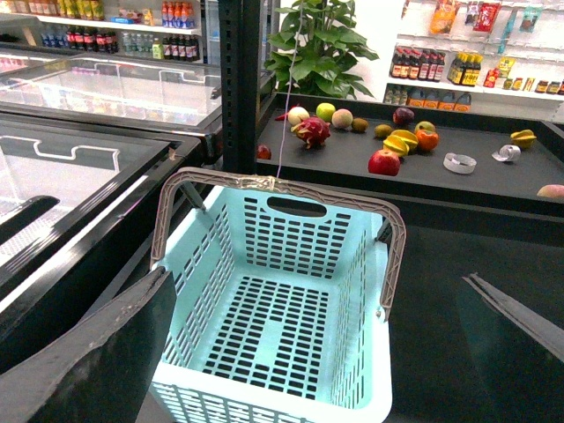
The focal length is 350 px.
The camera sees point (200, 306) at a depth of 56.4 centimeters.
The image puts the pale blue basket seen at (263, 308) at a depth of 64.6 centimeters.
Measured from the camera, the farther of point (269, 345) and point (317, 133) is point (317, 133).
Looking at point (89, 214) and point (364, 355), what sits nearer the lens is point (364, 355).
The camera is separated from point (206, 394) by 33.3 centimeters.
